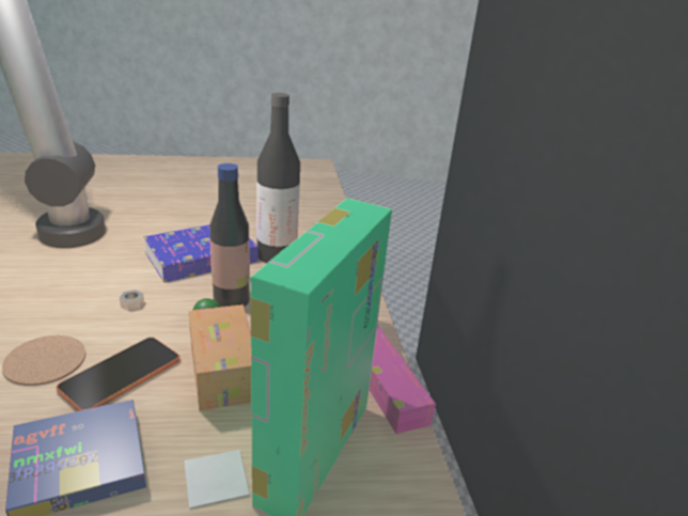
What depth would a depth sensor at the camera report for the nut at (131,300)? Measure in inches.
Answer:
33.9
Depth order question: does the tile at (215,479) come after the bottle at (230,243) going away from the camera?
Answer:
No
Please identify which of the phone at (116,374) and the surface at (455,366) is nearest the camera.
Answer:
phone at (116,374)
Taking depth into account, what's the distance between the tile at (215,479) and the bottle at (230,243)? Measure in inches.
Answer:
13.7
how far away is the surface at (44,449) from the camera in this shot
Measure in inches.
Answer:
23.5
